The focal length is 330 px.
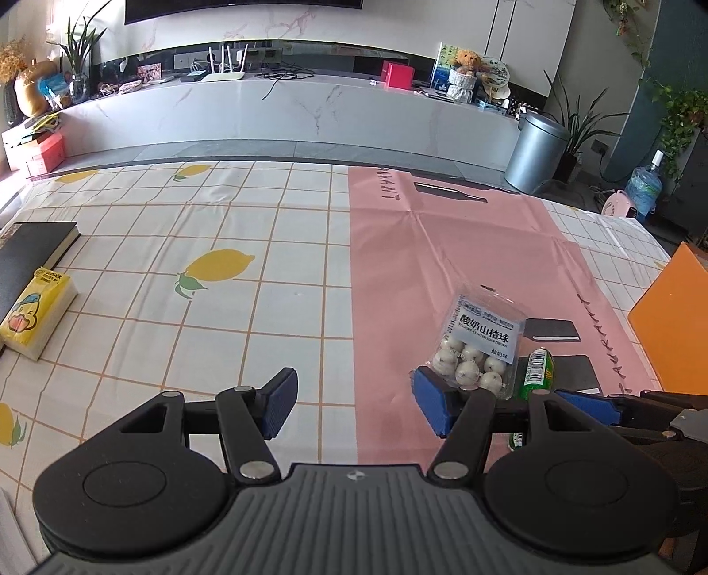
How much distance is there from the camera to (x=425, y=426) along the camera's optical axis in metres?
0.181

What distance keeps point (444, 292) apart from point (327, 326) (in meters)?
0.102

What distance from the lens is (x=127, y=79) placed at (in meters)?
1.206

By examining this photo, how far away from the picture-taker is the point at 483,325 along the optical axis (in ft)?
0.712

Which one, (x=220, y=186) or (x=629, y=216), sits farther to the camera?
(x=629, y=216)

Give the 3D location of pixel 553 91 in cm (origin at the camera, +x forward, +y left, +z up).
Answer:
(140.7, -118.3, 121.7)

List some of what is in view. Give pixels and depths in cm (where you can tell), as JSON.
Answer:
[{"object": "yellow tissue pack", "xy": [38, 312]}, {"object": "black book", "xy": [31, 257]}, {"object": "lemon-print checked cloth", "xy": [199, 274], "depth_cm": 23.8}, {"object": "sausage", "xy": [538, 369], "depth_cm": 19.1}, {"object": "grey bin", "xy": [538, 151], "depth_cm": 129.7}, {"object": "bag", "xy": [480, 345], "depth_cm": 20.4}]

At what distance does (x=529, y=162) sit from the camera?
1.363 metres

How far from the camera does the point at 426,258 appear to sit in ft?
0.947

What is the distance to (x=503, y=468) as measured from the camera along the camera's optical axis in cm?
5.6

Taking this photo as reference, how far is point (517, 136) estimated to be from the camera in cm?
144.1

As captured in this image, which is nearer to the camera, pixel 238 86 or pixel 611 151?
pixel 238 86

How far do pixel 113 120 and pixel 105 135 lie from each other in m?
0.106

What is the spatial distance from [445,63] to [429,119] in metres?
0.379

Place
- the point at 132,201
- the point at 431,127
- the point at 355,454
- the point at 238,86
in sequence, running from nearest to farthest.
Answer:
the point at 355,454 → the point at 132,201 → the point at 238,86 → the point at 431,127

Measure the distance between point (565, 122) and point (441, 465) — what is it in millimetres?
2158

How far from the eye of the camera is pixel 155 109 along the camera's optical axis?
118.9 cm

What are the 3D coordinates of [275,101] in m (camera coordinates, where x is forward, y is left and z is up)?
(1.278, 0.356, 0.886)
